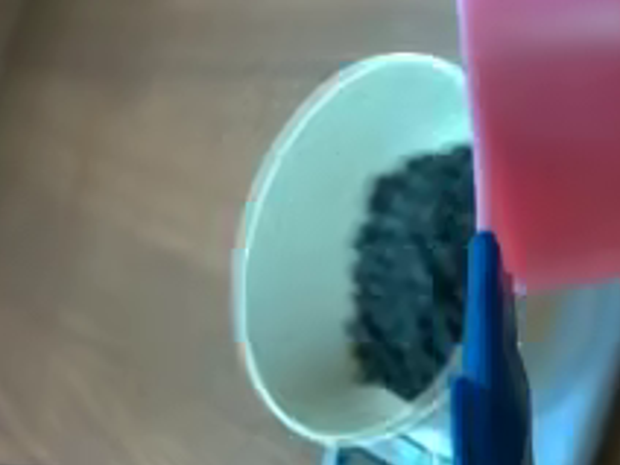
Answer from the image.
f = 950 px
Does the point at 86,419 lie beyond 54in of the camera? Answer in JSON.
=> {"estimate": false}
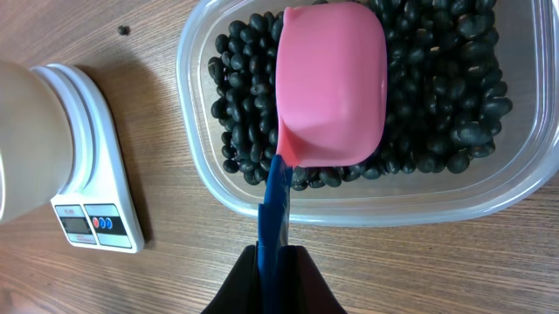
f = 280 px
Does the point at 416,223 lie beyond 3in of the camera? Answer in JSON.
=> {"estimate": true}
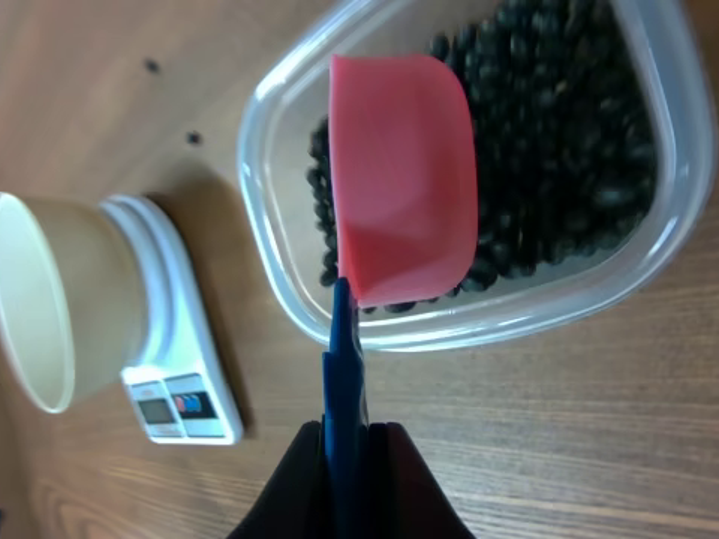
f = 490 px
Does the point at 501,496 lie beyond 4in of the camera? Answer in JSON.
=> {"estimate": true}
